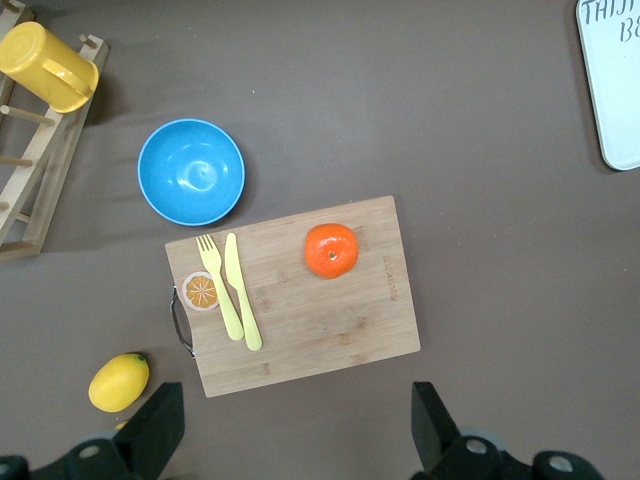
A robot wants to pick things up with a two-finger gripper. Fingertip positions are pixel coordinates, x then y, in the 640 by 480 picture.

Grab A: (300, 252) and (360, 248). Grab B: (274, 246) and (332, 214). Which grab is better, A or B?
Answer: A

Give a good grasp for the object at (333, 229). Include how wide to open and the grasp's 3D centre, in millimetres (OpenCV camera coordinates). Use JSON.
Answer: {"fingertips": [[302, 266], [359, 232]], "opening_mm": 90, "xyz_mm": [10, 7, 530]}

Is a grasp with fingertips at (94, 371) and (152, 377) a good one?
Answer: Yes

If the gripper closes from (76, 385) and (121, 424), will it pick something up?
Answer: No

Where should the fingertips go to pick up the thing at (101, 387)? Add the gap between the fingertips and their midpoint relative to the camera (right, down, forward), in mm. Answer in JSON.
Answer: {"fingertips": [[100, 360], [146, 399]], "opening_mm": 85, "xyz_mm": [-284, 193, 548]}

